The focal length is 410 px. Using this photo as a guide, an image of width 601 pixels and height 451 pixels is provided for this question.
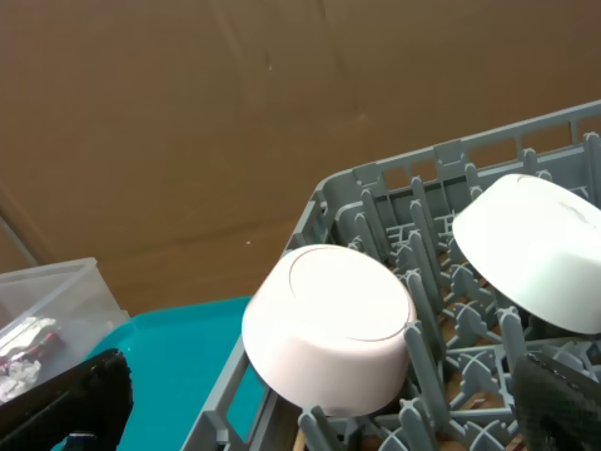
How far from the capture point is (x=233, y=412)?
1.152ft

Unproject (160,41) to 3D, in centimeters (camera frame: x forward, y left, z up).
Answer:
(61.6, 20.8, 27.5)

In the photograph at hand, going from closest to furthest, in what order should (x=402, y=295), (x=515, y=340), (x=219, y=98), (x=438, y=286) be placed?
(x=515, y=340)
(x=402, y=295)
(x=438, y=286)
(x=219, y=98)

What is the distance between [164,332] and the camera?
1.707ft

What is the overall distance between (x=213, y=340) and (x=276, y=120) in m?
0.339

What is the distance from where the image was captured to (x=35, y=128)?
0.777 m

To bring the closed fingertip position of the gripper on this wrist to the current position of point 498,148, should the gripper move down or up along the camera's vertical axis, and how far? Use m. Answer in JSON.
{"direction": "up", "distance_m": 0.116}

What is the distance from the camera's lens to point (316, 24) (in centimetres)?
53.9

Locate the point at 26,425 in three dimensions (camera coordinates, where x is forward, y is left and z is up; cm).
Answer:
(6.5, 4.2, -3.1)

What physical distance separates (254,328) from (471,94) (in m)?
0.445

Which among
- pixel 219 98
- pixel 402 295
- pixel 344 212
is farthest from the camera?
pixel 219 98

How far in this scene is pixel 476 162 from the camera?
0.437 meters

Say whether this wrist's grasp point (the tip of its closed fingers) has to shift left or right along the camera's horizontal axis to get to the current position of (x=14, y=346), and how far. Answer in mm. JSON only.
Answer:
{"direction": "left", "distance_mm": 308}

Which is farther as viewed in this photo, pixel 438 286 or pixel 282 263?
pixel 438 286

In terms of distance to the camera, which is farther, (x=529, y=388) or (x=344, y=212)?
(x=344, y=212)

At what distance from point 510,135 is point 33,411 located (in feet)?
1.469

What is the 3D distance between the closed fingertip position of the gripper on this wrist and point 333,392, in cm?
15.1

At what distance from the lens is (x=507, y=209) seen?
9.51 inches

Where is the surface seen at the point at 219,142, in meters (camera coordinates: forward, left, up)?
(0.674, 0.131, 0.137)

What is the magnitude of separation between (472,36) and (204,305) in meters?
0.473

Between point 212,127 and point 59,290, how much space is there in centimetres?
32.4

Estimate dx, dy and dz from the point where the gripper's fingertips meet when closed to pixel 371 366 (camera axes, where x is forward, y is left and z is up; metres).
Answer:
(0.136, -0.036, -0.046)

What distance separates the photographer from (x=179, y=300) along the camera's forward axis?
0.594 metres

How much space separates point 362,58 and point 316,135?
13.2 centimetres

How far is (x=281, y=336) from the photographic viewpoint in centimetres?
23.7

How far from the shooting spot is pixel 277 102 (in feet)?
2.004

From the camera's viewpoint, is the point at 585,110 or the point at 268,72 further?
the point at 268,72
